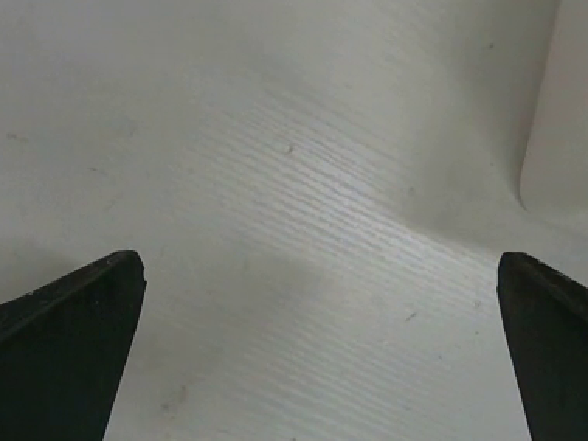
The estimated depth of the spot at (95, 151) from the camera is 0.187 m.
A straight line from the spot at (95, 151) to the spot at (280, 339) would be 0.083 m long.
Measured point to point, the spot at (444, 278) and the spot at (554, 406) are 0.115 m apart.
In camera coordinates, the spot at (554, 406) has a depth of 0.107 m.
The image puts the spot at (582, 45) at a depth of 0.210 m.
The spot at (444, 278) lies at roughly 0.221 m from the camera.
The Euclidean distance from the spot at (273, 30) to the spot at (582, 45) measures 0.112 m.
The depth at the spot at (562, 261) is 0.237 m.
